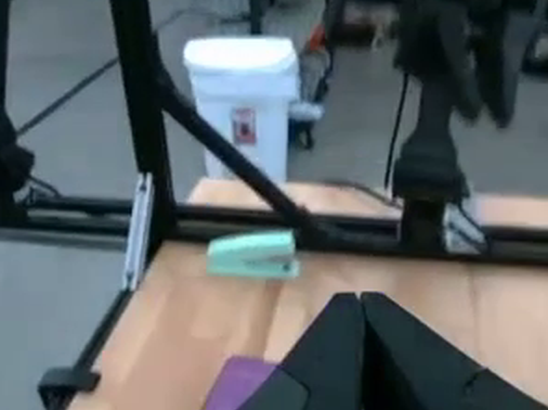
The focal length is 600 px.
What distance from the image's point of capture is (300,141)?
2.917 m

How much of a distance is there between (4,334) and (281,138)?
1.218 m

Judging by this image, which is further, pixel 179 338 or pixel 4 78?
pixel 4 78

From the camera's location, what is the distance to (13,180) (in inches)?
33.69

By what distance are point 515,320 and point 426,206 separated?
18.0 centimetres

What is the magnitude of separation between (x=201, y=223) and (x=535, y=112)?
287.7 cm

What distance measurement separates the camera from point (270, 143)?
2433 mm

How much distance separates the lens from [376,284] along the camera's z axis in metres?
0.757

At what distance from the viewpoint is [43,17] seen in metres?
4.965

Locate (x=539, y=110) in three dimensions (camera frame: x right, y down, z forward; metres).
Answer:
(1.464, -0.521, 3.256)

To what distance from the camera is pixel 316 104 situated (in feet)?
9.969

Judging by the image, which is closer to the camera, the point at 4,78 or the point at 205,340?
the point at 205,340

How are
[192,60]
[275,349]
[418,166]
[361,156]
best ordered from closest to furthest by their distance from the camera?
[275,349], [418,166], [192,60], [361,156]

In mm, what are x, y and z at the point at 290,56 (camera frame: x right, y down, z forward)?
(66, -563, 2292)

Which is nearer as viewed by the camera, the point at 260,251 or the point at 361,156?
the point at 260,251

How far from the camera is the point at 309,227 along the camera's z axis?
80.1 cm

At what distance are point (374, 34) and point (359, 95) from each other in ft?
10.219

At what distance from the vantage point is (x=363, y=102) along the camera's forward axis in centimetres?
334.3

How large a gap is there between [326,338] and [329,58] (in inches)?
138.40

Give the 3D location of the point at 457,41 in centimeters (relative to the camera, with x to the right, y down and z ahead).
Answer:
(11.4, -10.1, 36.8)

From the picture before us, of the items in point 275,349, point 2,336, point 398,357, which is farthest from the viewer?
point 2,336

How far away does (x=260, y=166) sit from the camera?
97.74 inches

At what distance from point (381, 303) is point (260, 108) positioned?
2275mm
